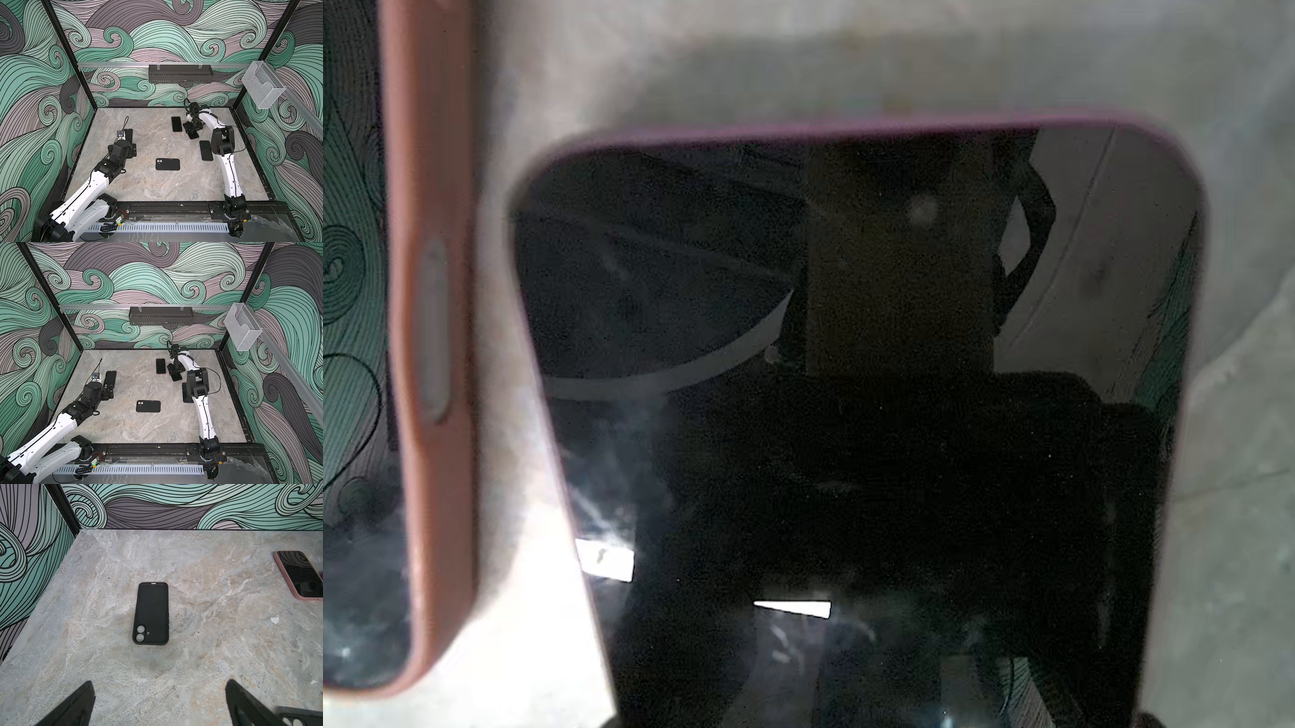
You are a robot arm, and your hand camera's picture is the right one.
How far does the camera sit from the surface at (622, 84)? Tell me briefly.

The depth of the surface at (622, 84) is 72 mm.

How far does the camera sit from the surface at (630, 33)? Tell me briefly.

The depth of the surface at (630, 33) is 70 mm.

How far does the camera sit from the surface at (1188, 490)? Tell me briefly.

The depth of the surface at (1188, 490) is 76 mm.

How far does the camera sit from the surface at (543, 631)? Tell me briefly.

The depth of the surface at (543, 631) is 96 mm.

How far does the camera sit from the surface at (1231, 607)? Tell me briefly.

The depth of the surface at (1231, 607) is 80 mm.

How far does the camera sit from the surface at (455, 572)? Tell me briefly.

The depth of the surface at (455, 572) is 87 mm.

